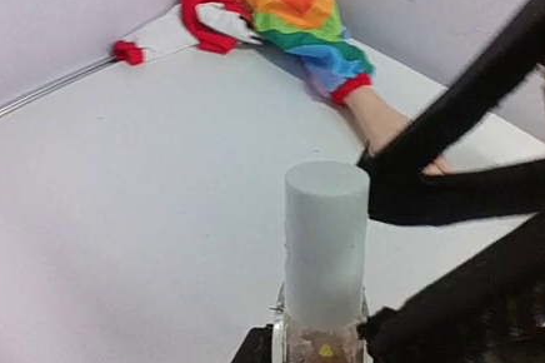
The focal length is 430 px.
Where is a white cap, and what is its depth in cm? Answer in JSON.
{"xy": [326, 190], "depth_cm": 7.4}
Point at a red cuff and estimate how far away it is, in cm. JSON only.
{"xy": [363, 80], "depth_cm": 58.6}
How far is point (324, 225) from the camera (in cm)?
7.4
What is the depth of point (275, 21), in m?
0.653
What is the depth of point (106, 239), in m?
0.368
